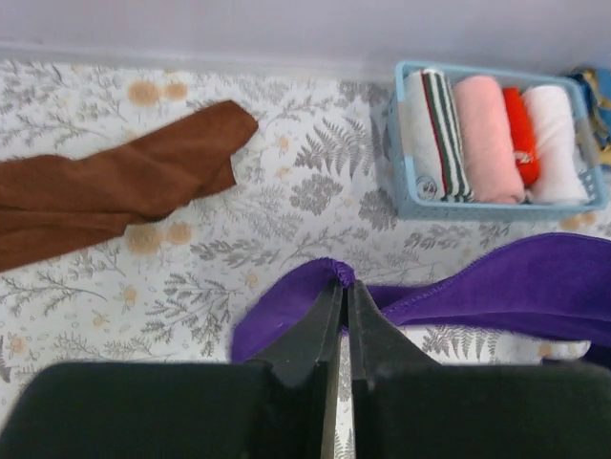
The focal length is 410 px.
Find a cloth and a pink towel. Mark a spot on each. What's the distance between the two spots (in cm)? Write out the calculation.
Cloth: pixel (557, 188), depth ≈ 57.6 cm
Pink towel: pixel (492, 172), depth ≈ 54.3 cm
Difference in the image plane ≈ 10.5 cm
Depth difference = 57.6 − 54.3 = 3.3 cm
Total distance = √(difference in the image plane² + depth difference²) = √(10.5² + 3.3²) = 11.0 cm
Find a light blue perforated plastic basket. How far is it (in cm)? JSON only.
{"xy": [416, 207], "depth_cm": 52.4}
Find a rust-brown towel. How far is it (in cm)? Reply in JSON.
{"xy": [33, 207], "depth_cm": 44.6}
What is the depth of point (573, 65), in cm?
69.7
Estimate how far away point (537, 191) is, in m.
0.589
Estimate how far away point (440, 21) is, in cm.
56.5
